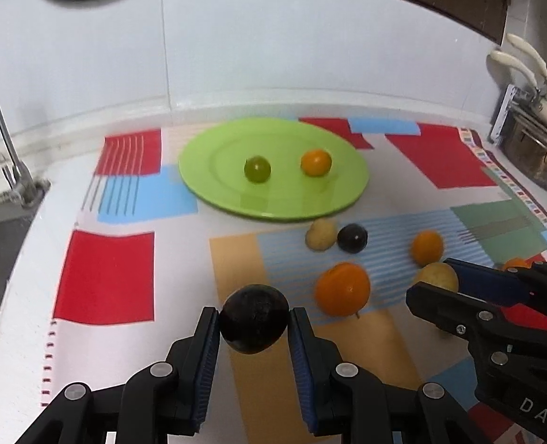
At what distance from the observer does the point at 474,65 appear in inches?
17.09

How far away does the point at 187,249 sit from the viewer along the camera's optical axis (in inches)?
9.50

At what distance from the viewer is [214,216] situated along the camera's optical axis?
275mm

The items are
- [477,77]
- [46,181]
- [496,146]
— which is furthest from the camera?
[496,146]

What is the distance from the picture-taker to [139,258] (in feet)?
0.749

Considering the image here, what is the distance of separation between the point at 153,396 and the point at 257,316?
0.053 m

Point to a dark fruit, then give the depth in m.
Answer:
[253,318], 0.105 m

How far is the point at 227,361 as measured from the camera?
172 mm

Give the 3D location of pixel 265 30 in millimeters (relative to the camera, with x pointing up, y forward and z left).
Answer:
(267, 341, 6)

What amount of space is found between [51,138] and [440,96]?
68.9 cm

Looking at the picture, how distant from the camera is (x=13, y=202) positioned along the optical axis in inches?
11.59

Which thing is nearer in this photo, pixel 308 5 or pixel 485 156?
pixel 308 5

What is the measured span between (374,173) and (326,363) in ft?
1.046

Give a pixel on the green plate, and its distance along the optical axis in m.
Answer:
(209,185), 0.285 m

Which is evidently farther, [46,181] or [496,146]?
[496,146]

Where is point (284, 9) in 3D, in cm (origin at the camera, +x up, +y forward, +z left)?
(29.4, 32.5, -2.1)

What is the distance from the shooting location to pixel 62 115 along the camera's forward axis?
32.8 cm

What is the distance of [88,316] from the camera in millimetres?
178

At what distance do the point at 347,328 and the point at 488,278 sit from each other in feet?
0.349
